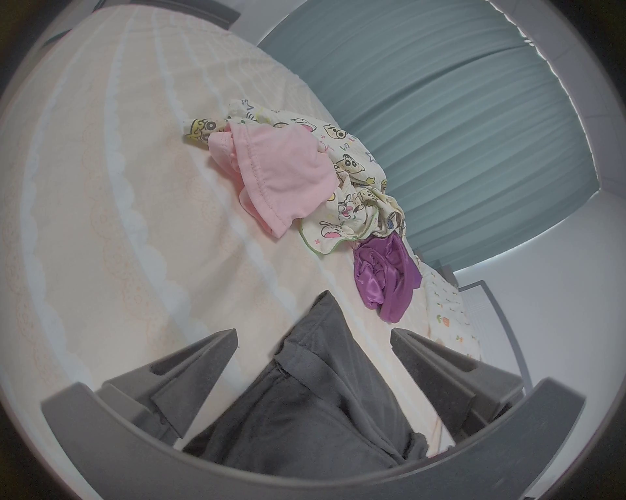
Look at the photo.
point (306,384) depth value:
110 millimetres.
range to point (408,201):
1295 millimetres.
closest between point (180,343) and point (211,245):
Point (180,343).
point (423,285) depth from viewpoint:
852 millimetres.
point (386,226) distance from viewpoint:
274 millimetres.
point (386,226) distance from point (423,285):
802 millimetres.
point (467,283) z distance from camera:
1090 millimetres.
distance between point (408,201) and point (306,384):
1529 millimetres.
